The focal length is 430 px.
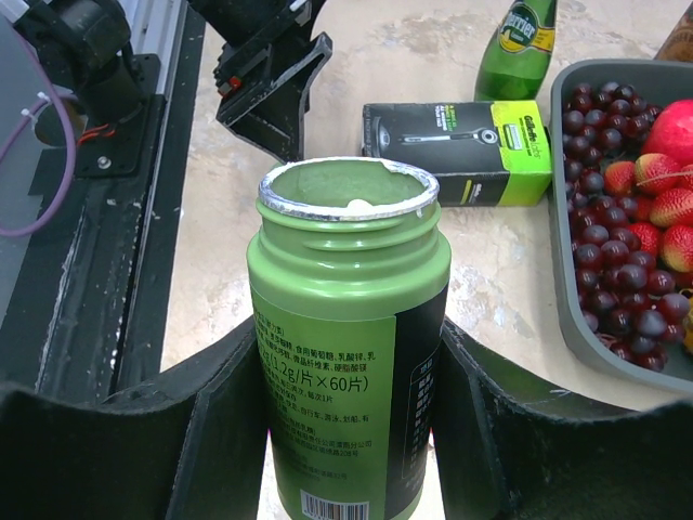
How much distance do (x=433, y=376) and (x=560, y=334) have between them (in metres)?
0.32

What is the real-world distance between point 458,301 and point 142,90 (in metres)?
0.45

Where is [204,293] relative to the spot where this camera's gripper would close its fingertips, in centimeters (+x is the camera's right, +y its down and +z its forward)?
(-14.4, 0.8, 26.0)

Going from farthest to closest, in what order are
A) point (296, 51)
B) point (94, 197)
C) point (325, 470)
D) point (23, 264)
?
point (94, 197) > point (23, 264) > point (296, 51) > point (325, 470)

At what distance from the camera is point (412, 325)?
3.59 inches

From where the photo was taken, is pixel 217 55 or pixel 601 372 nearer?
pixel 601 372

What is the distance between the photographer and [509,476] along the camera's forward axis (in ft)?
0.23

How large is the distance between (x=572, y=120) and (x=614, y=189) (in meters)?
0.08

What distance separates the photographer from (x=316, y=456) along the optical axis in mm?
106

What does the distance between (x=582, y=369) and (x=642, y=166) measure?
0.20 m

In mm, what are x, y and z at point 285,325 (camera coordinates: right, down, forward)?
(-15, 13, 91)

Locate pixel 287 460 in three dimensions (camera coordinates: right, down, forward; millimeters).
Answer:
(-18, 53, 115)

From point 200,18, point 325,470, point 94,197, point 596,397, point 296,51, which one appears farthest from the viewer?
point 200,18

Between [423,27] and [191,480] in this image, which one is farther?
[423,27]

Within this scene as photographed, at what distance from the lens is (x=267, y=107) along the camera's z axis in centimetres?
31.9

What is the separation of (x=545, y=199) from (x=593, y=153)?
6.3 centimetres

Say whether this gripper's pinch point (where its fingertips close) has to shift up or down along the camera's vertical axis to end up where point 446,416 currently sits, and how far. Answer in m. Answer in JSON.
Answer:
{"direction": "down", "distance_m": 0.022}

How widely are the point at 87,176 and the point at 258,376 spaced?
1.521ft

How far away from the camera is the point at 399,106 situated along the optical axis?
0.44 meters

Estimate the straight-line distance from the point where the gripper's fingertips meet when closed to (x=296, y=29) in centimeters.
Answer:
24.6

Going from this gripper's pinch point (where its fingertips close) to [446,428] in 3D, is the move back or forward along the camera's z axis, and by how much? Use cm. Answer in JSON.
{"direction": "back", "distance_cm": 3.6}

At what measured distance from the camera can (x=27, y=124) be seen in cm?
50.8

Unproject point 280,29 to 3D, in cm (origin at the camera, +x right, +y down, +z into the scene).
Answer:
(-5.1, -16.3, 29.2)

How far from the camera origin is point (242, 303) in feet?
1.32

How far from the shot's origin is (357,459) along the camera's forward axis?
0.10 metres

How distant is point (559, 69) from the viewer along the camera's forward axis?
53.7 cm

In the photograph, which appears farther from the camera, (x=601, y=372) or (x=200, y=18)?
(x=200, y=18)
